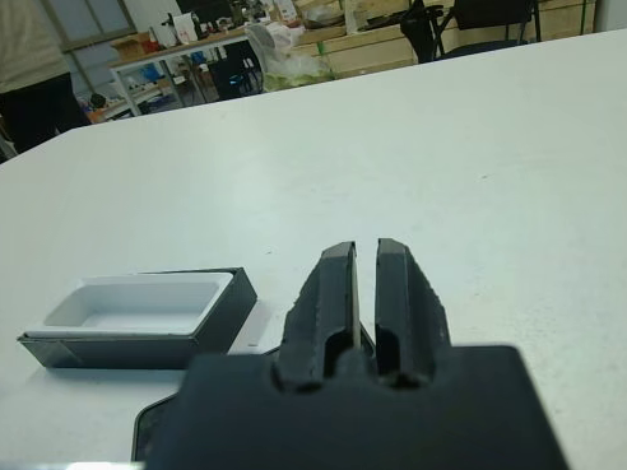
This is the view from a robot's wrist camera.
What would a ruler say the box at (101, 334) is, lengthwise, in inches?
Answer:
4.1 in
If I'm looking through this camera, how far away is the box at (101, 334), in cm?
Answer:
16.6 cm
